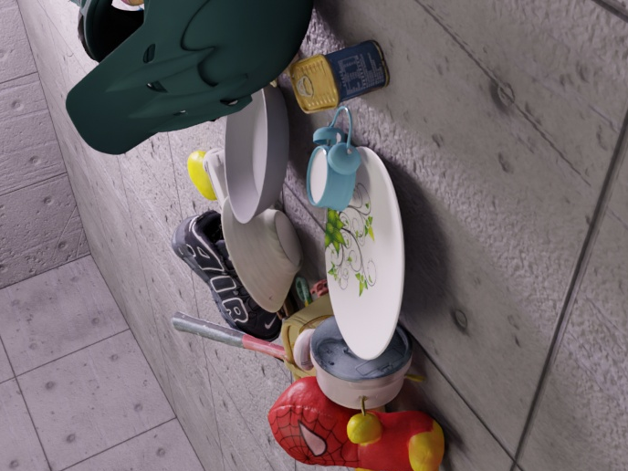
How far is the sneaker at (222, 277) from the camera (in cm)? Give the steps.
Edges: (194, 215), (269, 341)
Real span across the line of sight ≈ 23.6 cm
Span in the image = √((269 - 194)² + (341 - 215)²) = 147 px
Focal length ≈ 840 px
Depth = focal length × real span / span in the image = 840 × 23.6 / 147 = 134.9 cm
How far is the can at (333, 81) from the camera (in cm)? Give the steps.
Edges: (293, 91), (385, 62)
Real span across the line of sight ≈ 9.5 cm
Span in the image = √((385 - 293)² + (91 - 62)²) = 96 px
Depth = focal length × real span / span in the image = 840 × 9.5 / 96 = 83.1 cm
